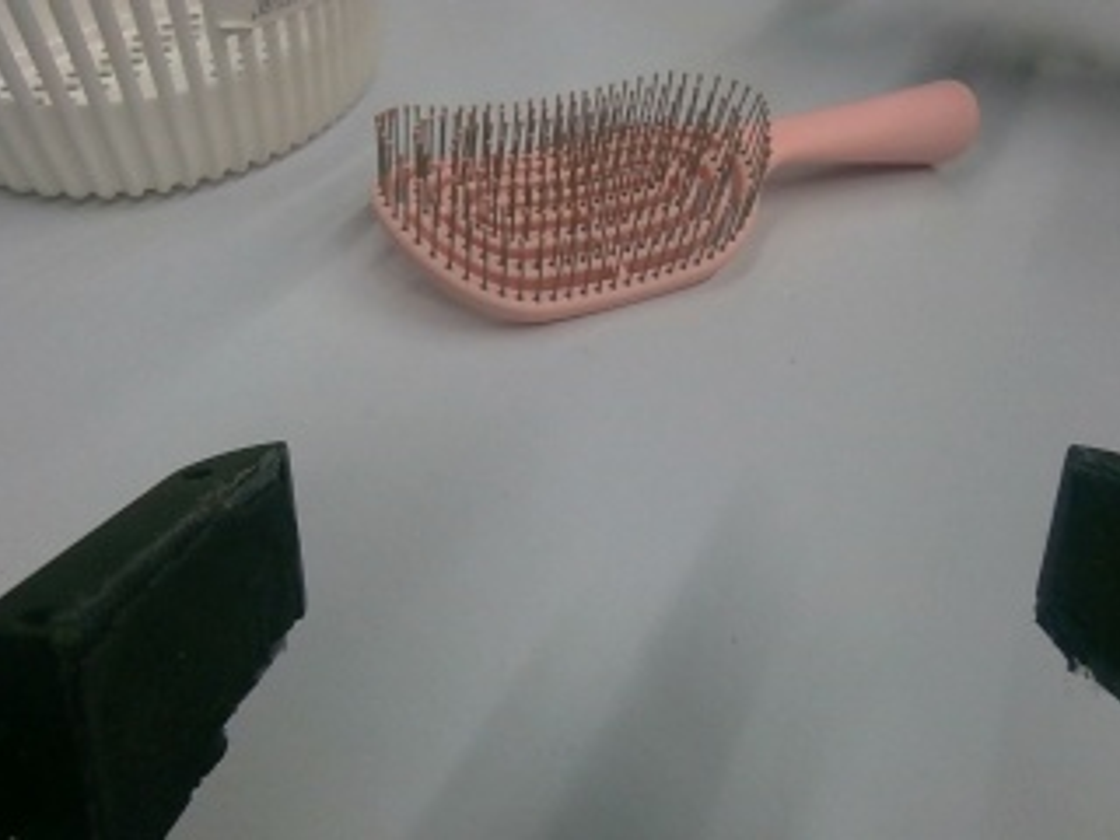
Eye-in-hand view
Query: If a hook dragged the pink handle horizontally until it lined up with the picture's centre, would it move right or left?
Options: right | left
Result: left
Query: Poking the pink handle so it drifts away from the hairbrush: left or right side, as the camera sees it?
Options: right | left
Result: left
